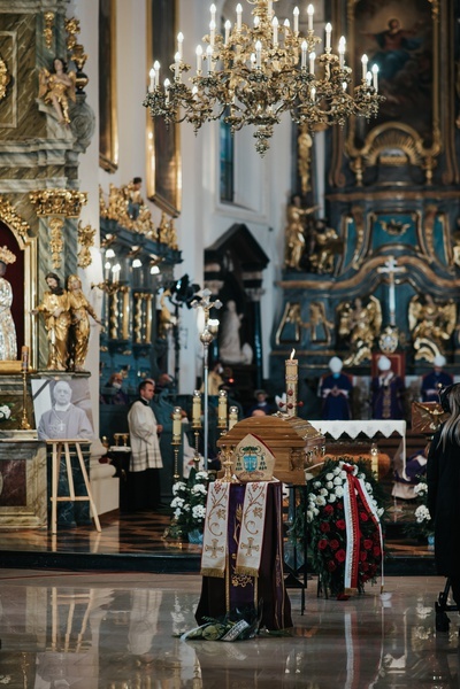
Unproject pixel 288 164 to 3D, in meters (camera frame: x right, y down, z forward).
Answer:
(1.33, -4.13, 30.91)

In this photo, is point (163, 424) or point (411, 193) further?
point (411, 193)

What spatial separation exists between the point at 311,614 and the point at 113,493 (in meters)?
7.96

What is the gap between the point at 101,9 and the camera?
1986cm

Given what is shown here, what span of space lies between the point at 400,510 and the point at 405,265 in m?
14.0

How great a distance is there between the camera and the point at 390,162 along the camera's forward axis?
1202 inches

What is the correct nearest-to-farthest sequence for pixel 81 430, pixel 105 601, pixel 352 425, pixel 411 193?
1. pixel 105 601
2. pixel 81 430
3. pixel 352 425
4. pixel 411 193

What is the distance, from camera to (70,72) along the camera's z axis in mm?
16219

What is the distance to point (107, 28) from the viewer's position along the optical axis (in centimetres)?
2002

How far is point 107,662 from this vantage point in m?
7.98

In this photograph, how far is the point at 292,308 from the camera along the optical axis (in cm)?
3036

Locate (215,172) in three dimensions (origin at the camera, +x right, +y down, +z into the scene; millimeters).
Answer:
(-304, -3640, 28547)

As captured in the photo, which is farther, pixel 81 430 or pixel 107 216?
pixel 107 216

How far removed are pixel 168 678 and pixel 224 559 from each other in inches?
61.2

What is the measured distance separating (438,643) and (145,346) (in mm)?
13095

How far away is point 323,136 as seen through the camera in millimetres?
31094

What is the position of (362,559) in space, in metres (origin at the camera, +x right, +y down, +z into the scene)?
(1.06, 1.71, 10.72)

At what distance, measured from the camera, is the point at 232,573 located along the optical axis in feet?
29.5

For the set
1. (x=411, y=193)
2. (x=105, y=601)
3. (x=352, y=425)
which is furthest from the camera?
(x=411, y=193)

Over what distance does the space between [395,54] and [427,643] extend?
2375 cm

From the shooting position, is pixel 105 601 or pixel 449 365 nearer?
pixel 105 601

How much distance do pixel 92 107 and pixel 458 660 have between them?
36.5ft

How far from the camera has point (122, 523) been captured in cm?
1588
